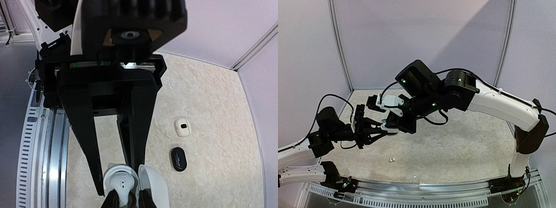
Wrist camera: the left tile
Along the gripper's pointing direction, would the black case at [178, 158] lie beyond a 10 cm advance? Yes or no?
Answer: yes
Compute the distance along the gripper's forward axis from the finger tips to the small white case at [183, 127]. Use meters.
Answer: 0.33 m
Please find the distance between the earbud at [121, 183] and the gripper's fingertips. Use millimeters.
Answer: 10 mm
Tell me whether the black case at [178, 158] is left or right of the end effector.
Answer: right
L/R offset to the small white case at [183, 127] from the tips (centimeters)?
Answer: right 17 cm
